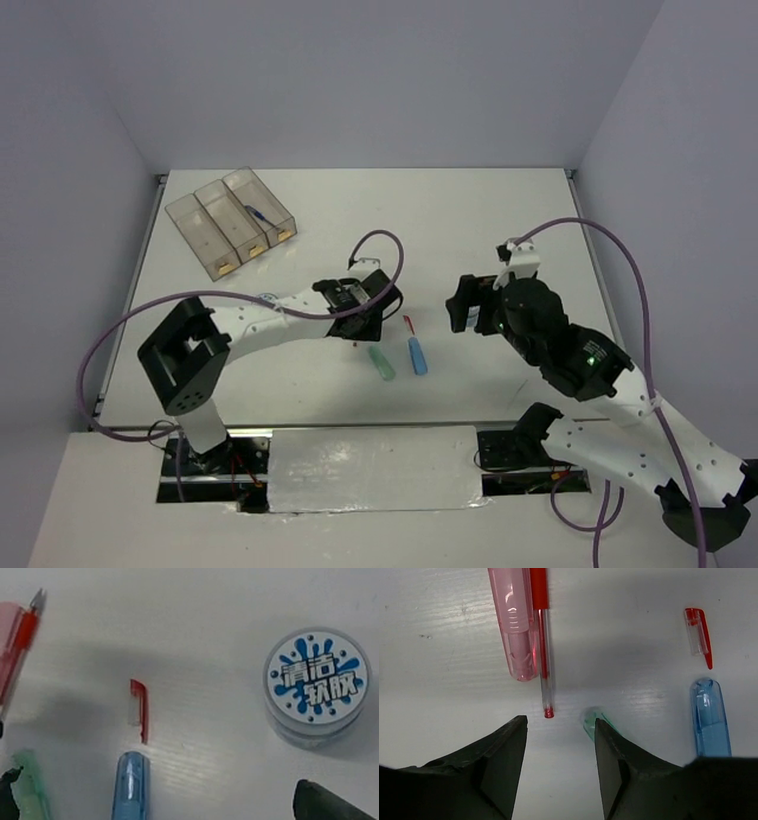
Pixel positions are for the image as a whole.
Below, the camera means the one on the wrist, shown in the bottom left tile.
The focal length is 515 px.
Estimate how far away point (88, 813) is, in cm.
38.8
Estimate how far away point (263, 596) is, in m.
0.395
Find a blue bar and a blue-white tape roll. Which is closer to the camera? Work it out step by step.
Blue bar: at (126, 808), depth ≈ 37.0 cm
Blue-white tape roll: at (316, 684), depth ≈ 30.4 cm
Depths: 30.4 < 37.0
Answer: blue-white tape roll
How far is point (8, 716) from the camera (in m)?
0.420
